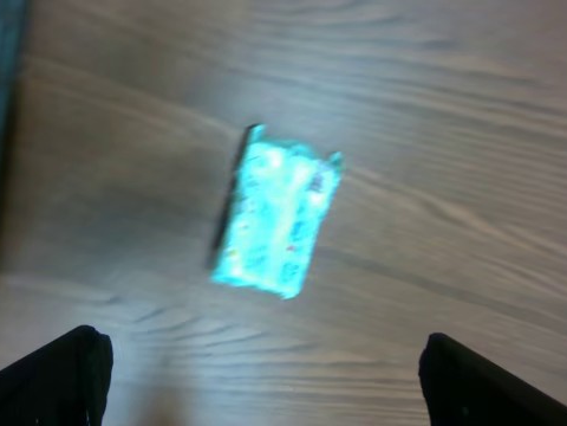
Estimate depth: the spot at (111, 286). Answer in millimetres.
310mm
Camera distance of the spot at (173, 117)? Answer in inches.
11.3in
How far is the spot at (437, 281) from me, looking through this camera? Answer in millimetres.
367mm
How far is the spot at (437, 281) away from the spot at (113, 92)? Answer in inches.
12.7in
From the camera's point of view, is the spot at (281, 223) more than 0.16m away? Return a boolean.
True
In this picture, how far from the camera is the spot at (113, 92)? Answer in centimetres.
27.5cm
